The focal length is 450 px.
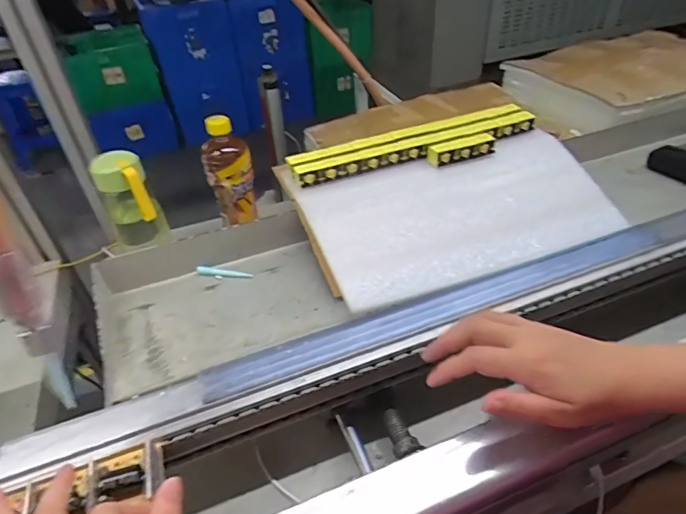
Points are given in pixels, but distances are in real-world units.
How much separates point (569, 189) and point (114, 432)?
1.874 feet

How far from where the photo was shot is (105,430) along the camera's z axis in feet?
1.260

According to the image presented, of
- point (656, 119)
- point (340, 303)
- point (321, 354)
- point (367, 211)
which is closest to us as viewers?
point (321, 354)

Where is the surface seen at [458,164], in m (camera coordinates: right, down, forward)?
(0.150, -0.120, 0.588)

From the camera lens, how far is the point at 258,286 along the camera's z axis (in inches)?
20.48

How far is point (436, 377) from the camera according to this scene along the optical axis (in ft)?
1.190

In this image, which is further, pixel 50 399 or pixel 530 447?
pixel 50 399

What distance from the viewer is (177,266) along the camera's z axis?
21.12 inches

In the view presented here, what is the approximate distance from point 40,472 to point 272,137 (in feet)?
2.948

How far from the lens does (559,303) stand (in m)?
0.490

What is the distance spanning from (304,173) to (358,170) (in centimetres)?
7.4

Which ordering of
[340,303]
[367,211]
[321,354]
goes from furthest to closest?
[367,211] → [340,303] → [321,354]

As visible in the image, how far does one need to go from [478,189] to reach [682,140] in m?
0.410

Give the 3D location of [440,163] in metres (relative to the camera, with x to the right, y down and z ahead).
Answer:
(0.127, -0.122, 0.593)

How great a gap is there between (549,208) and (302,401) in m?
0.379

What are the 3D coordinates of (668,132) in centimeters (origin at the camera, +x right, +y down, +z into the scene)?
(51.3, -19.7, 71.5)

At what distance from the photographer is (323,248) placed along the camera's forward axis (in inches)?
19.73

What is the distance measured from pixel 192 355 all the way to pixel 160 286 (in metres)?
0.126

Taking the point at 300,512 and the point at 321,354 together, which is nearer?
the point at 300,512

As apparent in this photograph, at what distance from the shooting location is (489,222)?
0.542m

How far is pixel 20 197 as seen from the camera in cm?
72.0

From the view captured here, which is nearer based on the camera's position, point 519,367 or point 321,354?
point 519,367

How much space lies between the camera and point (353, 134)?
736mm
